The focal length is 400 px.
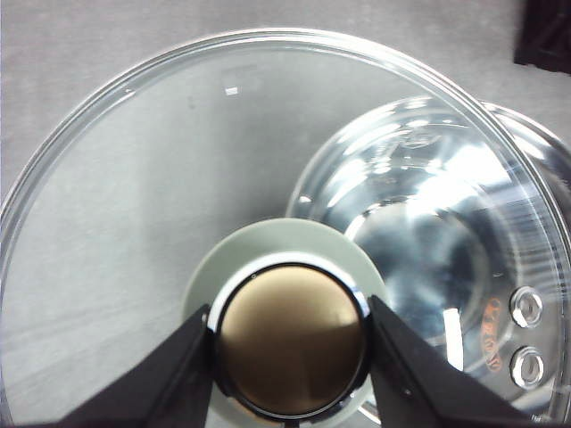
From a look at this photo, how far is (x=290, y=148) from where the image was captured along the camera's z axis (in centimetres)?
44.5

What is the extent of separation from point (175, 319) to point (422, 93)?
0.321 m

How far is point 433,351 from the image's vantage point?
92 millimetres

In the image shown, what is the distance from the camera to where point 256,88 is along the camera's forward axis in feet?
1.544

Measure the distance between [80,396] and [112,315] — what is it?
77 mm

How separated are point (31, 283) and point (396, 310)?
350 millimetres

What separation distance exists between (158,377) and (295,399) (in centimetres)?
3.9

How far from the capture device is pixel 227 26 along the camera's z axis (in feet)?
1.572

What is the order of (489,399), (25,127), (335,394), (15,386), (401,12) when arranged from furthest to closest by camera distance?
1. (401,12)
2. (25,127)
3. (15,386)
4. (335,394)
5. (489,399)

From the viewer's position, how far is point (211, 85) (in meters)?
0.463

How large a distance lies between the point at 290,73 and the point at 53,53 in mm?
272

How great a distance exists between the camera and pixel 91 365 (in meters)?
0.385

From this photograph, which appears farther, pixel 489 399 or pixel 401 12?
pixel 401 12

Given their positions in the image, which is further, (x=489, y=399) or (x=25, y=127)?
(x=25, y=127)

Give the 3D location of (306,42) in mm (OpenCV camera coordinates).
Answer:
(4, -73, 172)

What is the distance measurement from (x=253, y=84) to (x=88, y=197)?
21.8 centimetres

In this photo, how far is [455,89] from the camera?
6.87 inches

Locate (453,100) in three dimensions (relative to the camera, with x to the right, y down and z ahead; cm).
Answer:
(6.8, -4.9, 17.7)

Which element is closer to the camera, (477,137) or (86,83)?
(477,137)

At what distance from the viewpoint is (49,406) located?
14.78 inches

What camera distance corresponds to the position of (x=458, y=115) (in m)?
0.181

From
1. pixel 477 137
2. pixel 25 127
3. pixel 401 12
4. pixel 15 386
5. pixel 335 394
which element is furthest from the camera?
pixel 401 12

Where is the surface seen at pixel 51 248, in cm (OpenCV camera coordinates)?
(-24.8, 3.5, 41.1)
